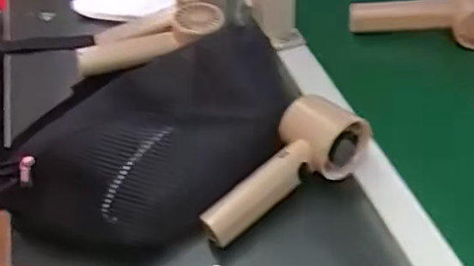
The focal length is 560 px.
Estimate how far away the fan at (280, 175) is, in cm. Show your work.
Endpoints: (338, 104), (222, 247)
Actual size ≈ 15.2 cm
Size in pixels = √((338 − 222)² + (247 − 104)²) = 184 px
Distance from the camera = focal length × actual size / size in pixels = 560 × 15.2 / 184 = 46.3 cm
